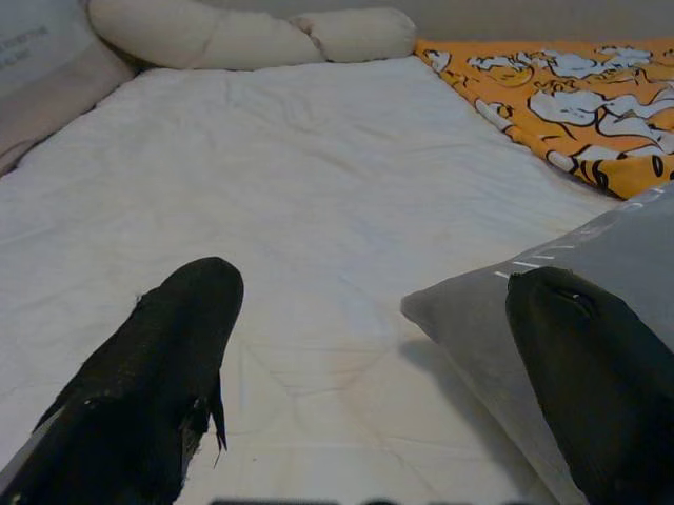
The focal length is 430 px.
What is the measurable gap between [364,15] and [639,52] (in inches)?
25.86

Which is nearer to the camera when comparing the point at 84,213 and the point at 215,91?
the point at 84,213

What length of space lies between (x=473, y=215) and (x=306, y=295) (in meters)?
0.218

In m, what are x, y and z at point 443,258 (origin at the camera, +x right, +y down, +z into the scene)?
(0.101, 0.002, 0.411)

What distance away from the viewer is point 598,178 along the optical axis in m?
0.504

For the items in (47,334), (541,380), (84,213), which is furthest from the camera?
(84,213)

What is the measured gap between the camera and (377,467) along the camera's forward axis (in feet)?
0.818

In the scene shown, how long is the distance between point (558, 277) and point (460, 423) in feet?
0.693

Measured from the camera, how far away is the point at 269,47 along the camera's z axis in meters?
0.989

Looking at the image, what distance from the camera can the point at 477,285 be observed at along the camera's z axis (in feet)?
0.814

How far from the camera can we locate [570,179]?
537 mm

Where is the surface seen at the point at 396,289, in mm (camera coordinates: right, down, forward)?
(50, 29, 374)

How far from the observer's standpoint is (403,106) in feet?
2.517

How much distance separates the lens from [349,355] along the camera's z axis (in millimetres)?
316

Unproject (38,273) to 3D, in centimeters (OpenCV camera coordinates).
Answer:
(-28.0, 1.6, 40.1)

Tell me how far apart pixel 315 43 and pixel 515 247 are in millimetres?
813

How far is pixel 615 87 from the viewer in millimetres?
796

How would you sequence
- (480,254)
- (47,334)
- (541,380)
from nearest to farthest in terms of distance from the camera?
(541,380) → (47,334) → (480,254)

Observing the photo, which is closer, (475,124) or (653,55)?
(475,124)

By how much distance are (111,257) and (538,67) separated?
0.910 metres

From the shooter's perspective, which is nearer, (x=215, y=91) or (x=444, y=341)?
(x=444, y=341)

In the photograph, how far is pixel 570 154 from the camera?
1.834 feet

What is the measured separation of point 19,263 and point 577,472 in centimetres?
48.8
